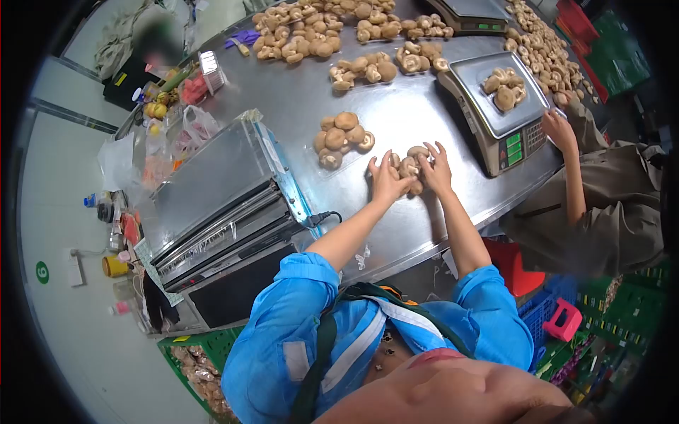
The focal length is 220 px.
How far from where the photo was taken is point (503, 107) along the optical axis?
16.56 inches

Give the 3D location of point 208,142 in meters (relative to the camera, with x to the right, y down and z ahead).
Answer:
(-0.336, -0.154, 0.437)

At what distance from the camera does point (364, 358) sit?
178 millimetres

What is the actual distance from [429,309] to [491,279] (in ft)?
0.418

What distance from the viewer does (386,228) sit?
21.94 inches

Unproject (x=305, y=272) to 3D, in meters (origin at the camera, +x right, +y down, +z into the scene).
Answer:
(-0.063, 0.101, 0.314)

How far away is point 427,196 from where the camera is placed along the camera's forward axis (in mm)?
566

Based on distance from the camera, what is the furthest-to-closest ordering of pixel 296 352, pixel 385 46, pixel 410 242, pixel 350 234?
pixel 385 46
pixel 410 242
pixel 350 234
pixel 296 352

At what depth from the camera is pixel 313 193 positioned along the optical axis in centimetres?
58.7

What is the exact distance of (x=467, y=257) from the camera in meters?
0.391

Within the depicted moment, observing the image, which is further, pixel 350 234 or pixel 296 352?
pixel 350 234

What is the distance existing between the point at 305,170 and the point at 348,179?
4.77 inches

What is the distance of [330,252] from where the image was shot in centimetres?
37.4

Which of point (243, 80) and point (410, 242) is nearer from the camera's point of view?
point (410, 242)

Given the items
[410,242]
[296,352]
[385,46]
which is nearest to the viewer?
[296,352]

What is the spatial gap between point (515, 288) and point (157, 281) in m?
1.738

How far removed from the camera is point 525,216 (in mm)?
517

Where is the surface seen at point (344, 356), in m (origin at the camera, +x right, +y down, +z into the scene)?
(-0.002, 0.145, 0.173)

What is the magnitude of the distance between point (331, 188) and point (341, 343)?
43.1 cm

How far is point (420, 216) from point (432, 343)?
1.329ft

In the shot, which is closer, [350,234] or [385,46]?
[350,234]

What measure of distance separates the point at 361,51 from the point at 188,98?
2.120ft

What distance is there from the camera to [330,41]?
0.559m
